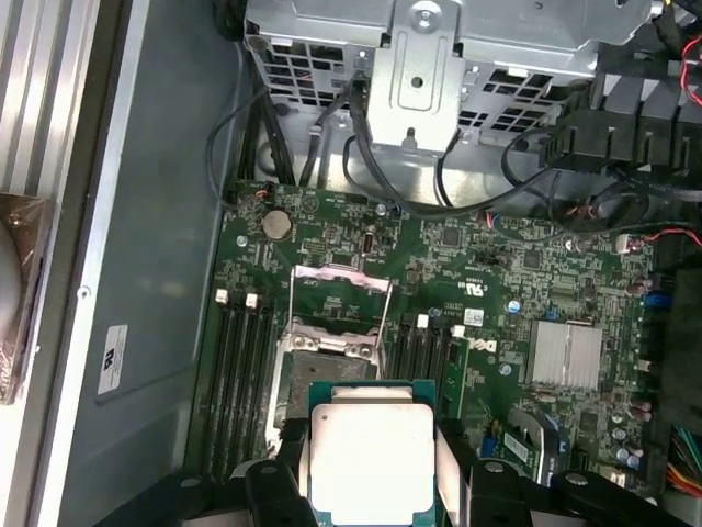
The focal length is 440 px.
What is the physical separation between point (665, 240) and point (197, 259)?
314 millimetres

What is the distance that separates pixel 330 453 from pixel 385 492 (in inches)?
0.92

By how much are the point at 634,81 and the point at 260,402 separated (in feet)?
0.971

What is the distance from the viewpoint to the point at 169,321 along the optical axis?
0.827 feet

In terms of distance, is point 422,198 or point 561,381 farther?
point 422,198

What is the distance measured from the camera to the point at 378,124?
0.754ft

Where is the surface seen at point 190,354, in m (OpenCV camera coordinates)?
(-0.106, 0.057, 0.290)

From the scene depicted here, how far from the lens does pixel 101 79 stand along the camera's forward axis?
162mm

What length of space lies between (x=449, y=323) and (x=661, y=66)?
0.615 feet

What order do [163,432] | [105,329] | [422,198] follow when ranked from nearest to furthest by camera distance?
[105,329], [163,432], [422,198]

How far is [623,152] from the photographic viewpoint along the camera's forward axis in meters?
0.234

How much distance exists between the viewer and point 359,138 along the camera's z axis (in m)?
0.244

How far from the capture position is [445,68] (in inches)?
9.10

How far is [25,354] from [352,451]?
0.999 ft

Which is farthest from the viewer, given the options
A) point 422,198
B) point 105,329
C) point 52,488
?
point 422,198

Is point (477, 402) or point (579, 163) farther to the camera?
point (477, 402)

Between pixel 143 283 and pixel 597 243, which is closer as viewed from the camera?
pixel 143 283

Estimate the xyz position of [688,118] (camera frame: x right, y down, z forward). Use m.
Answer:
(0.186, -0.082, 0.235)

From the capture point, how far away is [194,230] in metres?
0.271

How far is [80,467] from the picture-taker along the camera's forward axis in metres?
0.183

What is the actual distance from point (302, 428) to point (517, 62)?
0.709 ft

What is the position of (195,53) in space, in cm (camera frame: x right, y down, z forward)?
(-8.3, -11.7, 23.6)

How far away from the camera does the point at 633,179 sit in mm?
237
